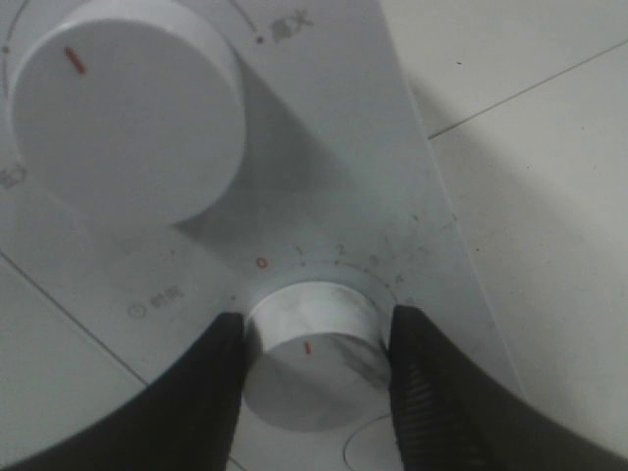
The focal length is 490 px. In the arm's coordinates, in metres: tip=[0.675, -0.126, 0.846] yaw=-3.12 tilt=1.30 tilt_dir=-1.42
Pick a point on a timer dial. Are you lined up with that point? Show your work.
Timer dial: at (311, 383)
Going straight down, the gripper lands at: (314, 344)
Gap right in the picture ≈ -0.001 m
Gap up in the picture ≈ -0.010 m
Picture right, in the arm's axes = (cos(yaw), sin(yaw)) = (cos(-3.12), sin(-3.12)) = (-1.000, -0.022)
Picture up, in the arm's axes = (-sin(yaw), cos(yaw)) = (0.022, -1.000)
Move = gap right · picture right + gap up · picture up = -0.001 · (-1.000, -0.022) + (-0.010) · (0.022, -1.000) = (0.001, 0.010) m
New position = tip + move = (0.675, -0.126) + (0.001, 0.010) = (0.676, -0.116) m
Length of the move = √(0.001² + 0.010²) = 0.010 m
Lined up (within 0.02 m)? 0.010 < 0.02, so yes
